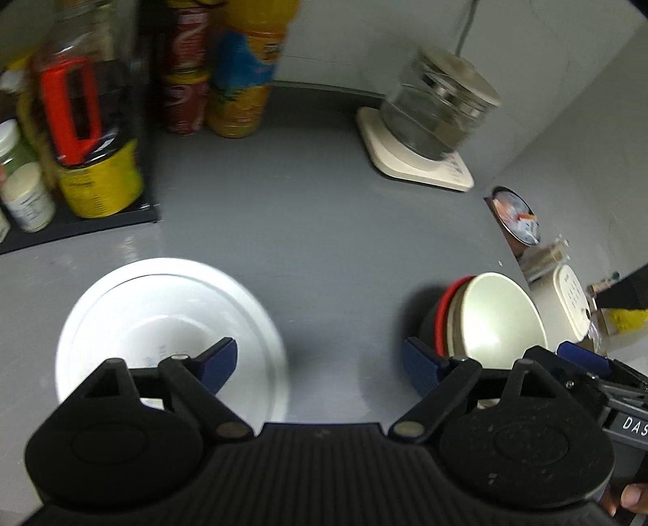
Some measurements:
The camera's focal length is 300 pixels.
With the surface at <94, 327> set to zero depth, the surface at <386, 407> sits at 8.4 centimetres.
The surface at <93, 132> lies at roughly 18.2 centimetres from the camera.
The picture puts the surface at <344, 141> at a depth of 46.1 centimetres.
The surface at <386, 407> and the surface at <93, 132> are 39.1 centimetres apart.
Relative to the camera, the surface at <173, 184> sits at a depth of 32.4 centimetres.
